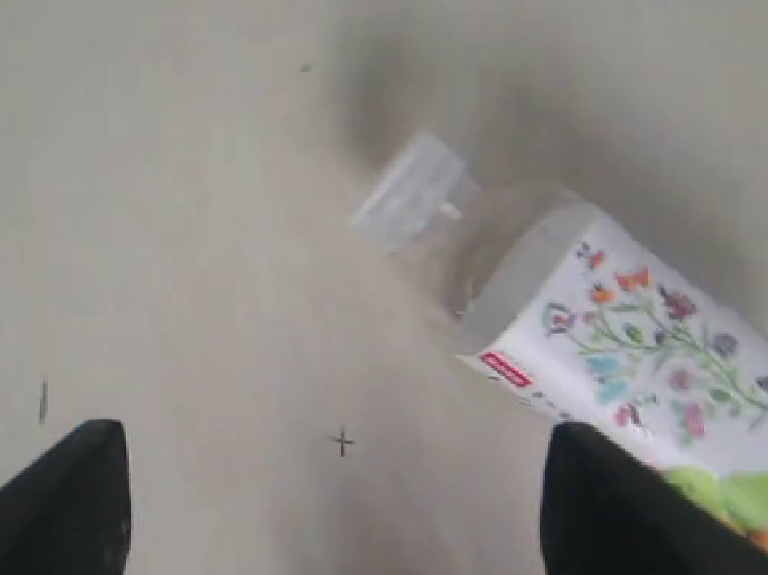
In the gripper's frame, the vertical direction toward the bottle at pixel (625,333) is down.
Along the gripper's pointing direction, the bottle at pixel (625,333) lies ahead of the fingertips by 10.8cm.
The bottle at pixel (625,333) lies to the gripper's right.
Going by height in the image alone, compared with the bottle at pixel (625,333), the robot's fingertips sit lower.
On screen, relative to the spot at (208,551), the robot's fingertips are higher.
